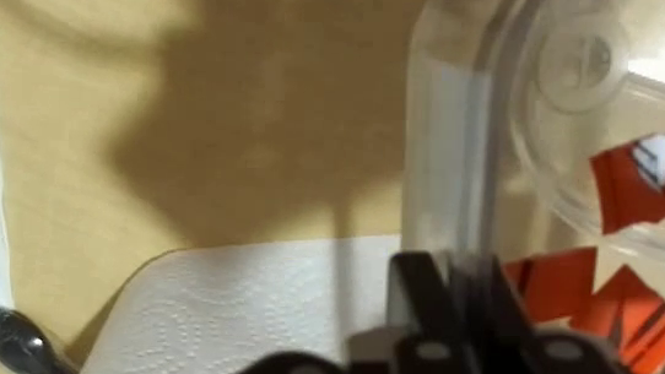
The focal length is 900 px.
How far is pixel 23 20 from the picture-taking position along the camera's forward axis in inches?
14.47

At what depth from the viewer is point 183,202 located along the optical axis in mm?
394

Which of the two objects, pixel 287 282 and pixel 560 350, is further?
pixel 287 282

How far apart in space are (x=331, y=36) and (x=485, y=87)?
0.663 feet

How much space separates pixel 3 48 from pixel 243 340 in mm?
159

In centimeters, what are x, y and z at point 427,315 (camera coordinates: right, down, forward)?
(1.5, 2.0, 14.2)

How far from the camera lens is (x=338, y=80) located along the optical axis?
34.8 centimetres

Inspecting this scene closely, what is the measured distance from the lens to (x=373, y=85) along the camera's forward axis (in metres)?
0.345

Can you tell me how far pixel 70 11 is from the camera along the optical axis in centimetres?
36.1

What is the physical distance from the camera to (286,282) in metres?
0.381

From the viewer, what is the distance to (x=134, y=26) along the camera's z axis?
0.357 metres

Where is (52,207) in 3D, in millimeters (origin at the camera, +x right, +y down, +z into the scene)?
(-130, 10, 412)

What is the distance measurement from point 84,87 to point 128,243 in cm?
7.8

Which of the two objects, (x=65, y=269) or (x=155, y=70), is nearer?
(x=155, y=70)

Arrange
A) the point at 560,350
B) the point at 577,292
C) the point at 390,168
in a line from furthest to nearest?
1. the point at 390,168
2. the point at 577,292
3. the point at 560,350

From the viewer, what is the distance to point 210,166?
381 mm

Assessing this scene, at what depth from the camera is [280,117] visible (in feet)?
1.186

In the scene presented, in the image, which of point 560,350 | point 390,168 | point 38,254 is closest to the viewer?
point 560,350

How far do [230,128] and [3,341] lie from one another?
0.184 meters

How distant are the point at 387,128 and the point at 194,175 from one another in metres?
0.089

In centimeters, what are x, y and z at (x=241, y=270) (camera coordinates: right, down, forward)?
(-4.0, 3.6, 38.7)

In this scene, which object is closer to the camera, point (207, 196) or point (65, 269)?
point (207, 196)

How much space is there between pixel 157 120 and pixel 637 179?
24.3 cm
